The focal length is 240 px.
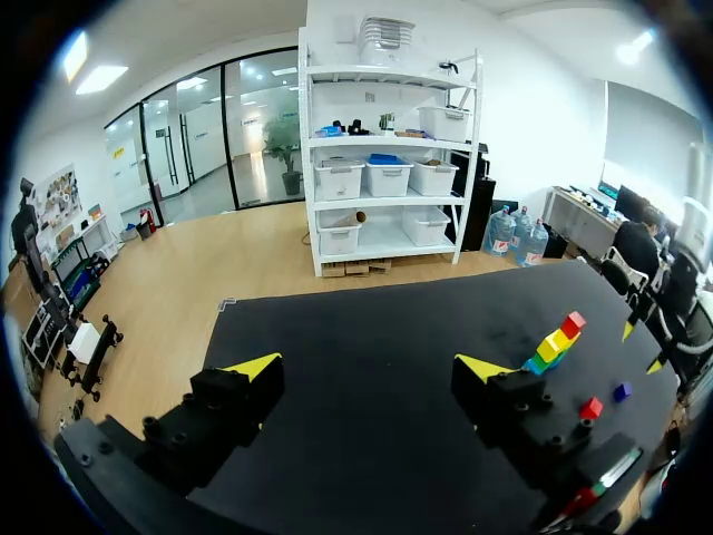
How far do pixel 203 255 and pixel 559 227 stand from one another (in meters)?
4.06

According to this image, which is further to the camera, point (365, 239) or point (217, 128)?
point (217, 128)

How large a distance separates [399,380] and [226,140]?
3.25 metres

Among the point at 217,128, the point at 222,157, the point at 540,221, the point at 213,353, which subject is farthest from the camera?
the point at 222,157

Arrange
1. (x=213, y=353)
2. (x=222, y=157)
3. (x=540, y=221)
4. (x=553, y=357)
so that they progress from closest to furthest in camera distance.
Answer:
(x=553, y=357)
(x=213, y=353)
(x=540, y=221)
(x=222, y=157)

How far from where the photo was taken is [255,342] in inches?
14.38

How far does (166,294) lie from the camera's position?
140.4 cm

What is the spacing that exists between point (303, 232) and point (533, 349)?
219.6 centimetres

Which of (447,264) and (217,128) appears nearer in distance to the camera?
(447,264)

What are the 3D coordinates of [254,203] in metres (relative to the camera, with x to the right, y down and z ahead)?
(-1.556, -0.958, 2.883)

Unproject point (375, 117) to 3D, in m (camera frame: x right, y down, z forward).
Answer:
(0.069, -1.198, 1.528)

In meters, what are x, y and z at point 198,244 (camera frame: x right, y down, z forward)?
(-1.824, -0.303, 2.057)

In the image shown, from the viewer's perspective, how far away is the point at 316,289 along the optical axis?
1586mm

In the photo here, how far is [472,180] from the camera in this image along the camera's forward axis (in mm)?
1491

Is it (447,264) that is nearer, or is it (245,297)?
(245,297)

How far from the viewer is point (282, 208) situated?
2.77 metres

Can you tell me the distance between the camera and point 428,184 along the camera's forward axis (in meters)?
1.47

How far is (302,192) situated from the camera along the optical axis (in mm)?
2912

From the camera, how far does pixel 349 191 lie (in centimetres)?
139.8

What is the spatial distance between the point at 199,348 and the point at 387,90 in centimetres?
220.0

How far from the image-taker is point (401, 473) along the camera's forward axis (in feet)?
0.68

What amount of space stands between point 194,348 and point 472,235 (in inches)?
90.14

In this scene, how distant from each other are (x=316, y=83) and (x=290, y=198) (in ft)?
6.00
